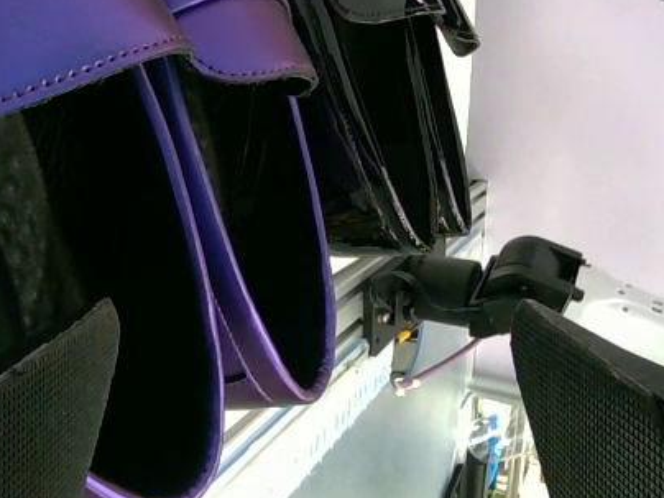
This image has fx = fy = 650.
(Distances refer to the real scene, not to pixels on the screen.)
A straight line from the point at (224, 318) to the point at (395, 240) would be 0.134 m long.
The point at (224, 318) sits 0.199 m from the camera.
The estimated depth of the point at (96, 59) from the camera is 0.125 m.
